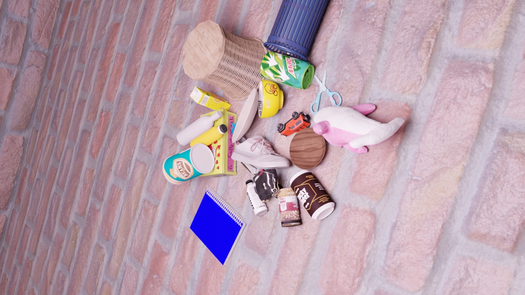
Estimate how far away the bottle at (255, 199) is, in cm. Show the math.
Edge pixels: (247, 180), (262, 215)
Actual size ≈ 11.8 cm
Apparent size = √((262 - 247)² + (215 - 180)²) = 38 px
Focal length ≈ 380 px
Depth = focal length × actual size / apparent size = 380 × 11.8 / 38 = 118.0 cm
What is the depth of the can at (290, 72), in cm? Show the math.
Edge pixels: (260, 62), (313, 78)
Actual size ≈ 16.1 cm
Apparent size = √((313 - 260)² + (78 - 62)²) = 55 px
Depth = focal length × actual size / apparent size = 380 × 16.1 / 55 = 111.2 cm
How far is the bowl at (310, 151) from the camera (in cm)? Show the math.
Edge pixels: (307, 127), (307, 169)
Actual size ≈ 11.9 cm
Apparent size = 169 - 127 = 42 px
Depth = focal length × actual size / apparent size = 380 × 11.9 / 42 = 107.7 cm
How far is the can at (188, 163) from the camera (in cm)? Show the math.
Edge pixels: (164, 176), (213, 153)
Actual size ≈ 17.4 cm
Apparent size = √((213 - 164)² + (176 - 153)²) = 54 px
Depth = focal length × actual size / apparent size = 380 × 17.4 / 54 = 122.4 cm
